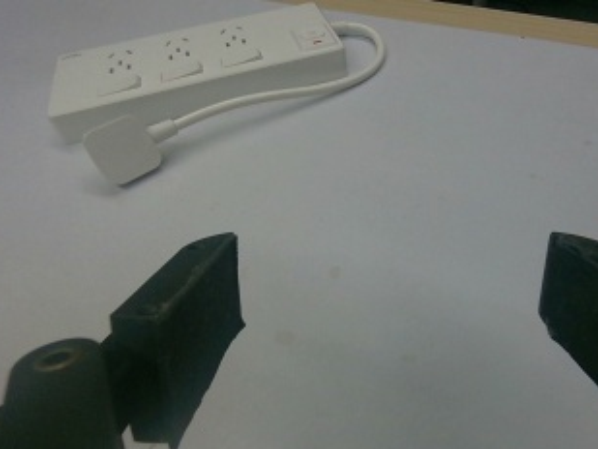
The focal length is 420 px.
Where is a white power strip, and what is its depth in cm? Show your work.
Location: (151, 78)
Endpoints: (51, 102), (336, 34)
Apparent size = sqrt((336 - 51)**2 + (102 - 34)**2) = 293 px
Actual size ~ 21.0 cm
Distance from the camera = focal length * actual size / apparent size = 420 * 21.0 / 293 = 30.1 cm
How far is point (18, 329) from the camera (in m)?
0.209
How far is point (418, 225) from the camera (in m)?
0.237
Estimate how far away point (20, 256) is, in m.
0.238
